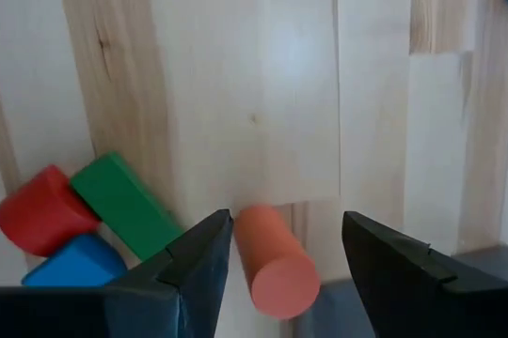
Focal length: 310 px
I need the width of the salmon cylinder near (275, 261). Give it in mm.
The salmon cylinder near (275, 261) is approximately 28 millimetres in width.
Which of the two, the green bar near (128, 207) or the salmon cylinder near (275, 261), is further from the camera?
Comparing the salmon cylinder near (275, 261) and the green bar near (128, 207), the more distant object is the green bar.
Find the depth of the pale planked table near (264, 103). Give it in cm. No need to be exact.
Looking through the camera, the pale planked table near (264, 103) is about 17 centimetres away.
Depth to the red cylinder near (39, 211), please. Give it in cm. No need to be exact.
The z-distance from the camera to the red cylinder near (39, 211) is 14 centimetres.
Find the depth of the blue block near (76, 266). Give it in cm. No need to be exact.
The blue block near (76, 266) sits 14 centimetres from the camera.
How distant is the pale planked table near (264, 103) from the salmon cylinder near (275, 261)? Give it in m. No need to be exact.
The real-world distance between the salmon cylinder near (275, 261) and the pale planked table near (264, 103) is approximately 0.09 metres.
